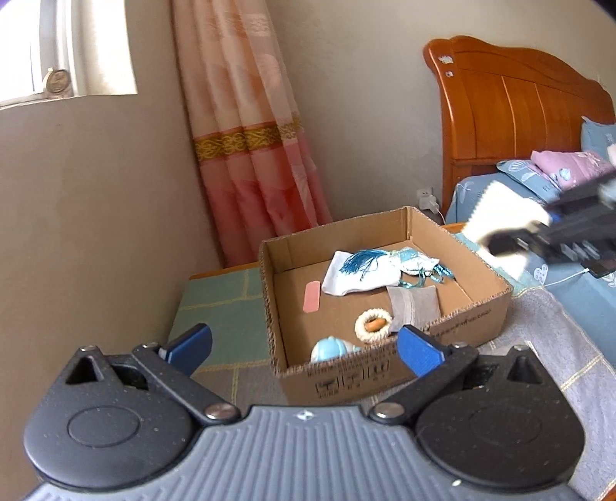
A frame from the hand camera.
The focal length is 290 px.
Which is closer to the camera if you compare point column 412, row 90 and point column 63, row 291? point column 63, row 291
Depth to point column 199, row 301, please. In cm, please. Looks like 44.0 centimetres.
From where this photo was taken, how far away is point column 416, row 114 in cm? About 106.8 centimetres.
